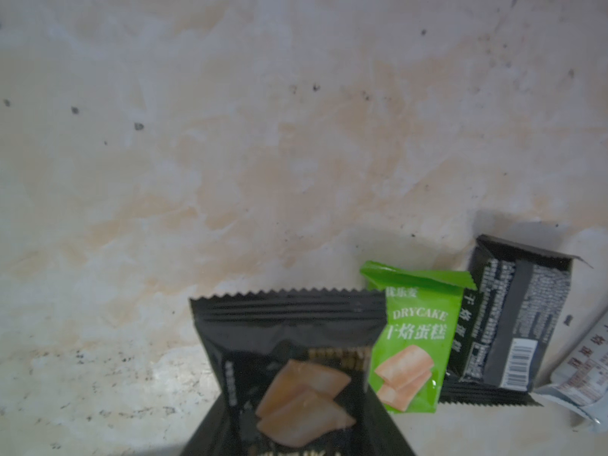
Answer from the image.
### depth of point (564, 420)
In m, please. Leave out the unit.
0.159

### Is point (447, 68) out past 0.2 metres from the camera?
Nope.

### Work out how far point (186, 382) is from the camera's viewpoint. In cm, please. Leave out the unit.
12.5

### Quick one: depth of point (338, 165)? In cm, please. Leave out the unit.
11.3

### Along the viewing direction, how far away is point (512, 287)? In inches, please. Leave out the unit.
4.7

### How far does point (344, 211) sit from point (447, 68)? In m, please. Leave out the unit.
0.069

